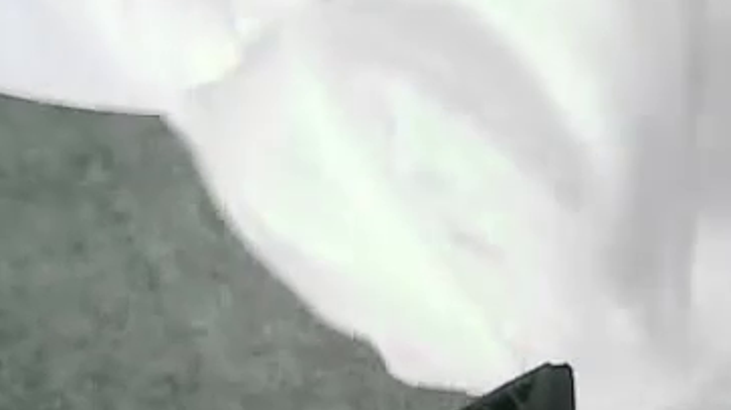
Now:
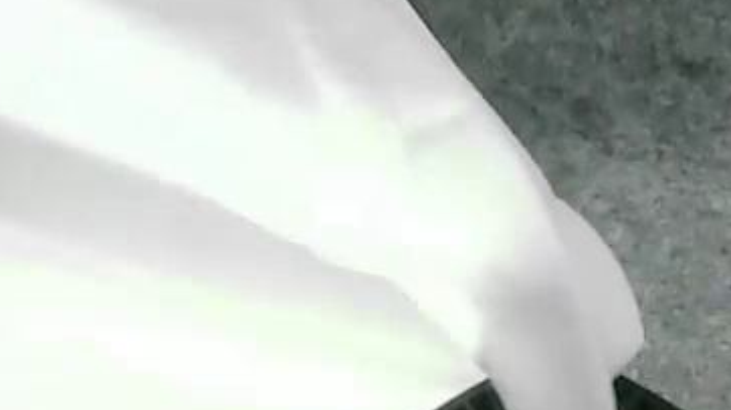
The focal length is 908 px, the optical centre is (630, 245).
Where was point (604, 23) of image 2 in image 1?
out of view
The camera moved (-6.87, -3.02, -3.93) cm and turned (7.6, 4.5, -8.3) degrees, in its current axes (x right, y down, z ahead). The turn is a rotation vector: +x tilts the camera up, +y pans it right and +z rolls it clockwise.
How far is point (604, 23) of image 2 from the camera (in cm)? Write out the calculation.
Same point in image 1: out of view, so can't triangulate
Estimated depth ~ 20.4 cm
